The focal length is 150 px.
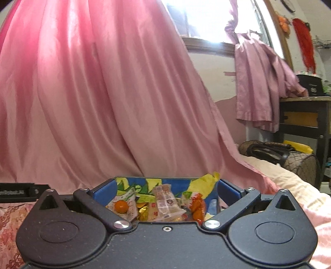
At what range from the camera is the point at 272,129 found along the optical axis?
661 millimetres

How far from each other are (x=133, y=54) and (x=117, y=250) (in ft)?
1.777

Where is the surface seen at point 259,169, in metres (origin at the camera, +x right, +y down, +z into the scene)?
(0.260, 0.077, 0.376)

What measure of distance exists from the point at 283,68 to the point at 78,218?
2.781ft

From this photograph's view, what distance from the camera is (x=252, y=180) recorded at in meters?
0.357

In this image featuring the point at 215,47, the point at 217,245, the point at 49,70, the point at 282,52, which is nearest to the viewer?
the point at 217,245

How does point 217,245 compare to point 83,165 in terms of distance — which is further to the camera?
point 83,165

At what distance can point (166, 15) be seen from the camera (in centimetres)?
41.4

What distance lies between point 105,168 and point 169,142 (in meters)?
0.247

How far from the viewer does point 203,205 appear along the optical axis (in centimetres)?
30.0

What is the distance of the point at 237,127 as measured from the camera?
2.267 ft

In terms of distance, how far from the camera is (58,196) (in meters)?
0.068

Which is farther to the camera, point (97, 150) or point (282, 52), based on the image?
point (282, 52)

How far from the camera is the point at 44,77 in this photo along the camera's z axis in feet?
1.234

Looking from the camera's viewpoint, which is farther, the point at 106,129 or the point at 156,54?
the point at 106,129

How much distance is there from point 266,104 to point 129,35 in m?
0.630

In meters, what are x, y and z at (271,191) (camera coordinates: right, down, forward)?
(0.249, 0.117, 0.293)

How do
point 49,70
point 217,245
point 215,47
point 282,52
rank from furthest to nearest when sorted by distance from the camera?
point 282,52 > point 215,47 > point 49,70 > point 217,245

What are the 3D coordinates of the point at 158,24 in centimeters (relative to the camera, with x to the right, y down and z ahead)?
(-3.5, -44.0, 44.6)

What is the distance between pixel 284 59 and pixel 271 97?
1.595 ft

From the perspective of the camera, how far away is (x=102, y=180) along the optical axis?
0.520m

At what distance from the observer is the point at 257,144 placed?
0.585m

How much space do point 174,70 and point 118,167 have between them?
0.390 metres
